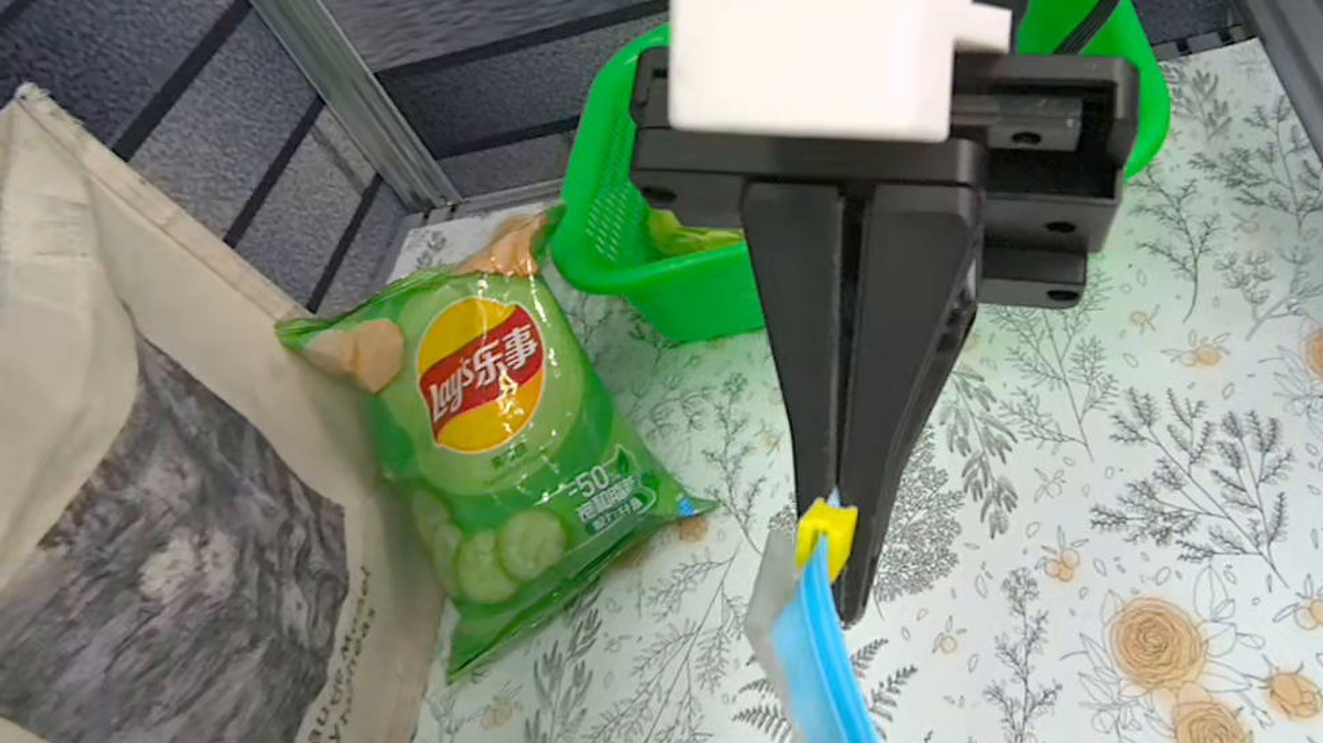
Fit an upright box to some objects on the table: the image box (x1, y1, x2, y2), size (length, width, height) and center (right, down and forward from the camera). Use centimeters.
- green chip bag: [277, 215, 701, 677], [14.6, 13.7, 14.3], [-8.2, 3.9, 52.2] cm

